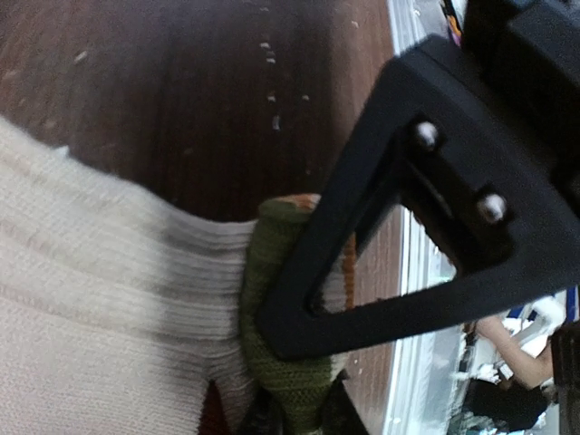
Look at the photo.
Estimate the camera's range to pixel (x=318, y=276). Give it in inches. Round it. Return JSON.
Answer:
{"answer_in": 3}
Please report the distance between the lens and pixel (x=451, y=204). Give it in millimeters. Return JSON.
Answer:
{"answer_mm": 66}
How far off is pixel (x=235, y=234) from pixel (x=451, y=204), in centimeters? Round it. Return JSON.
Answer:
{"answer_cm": 6}
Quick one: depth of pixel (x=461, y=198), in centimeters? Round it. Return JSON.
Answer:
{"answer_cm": 6}
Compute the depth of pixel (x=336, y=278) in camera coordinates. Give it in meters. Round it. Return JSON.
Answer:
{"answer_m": 0.08}
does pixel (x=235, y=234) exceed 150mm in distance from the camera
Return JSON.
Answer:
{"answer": false}
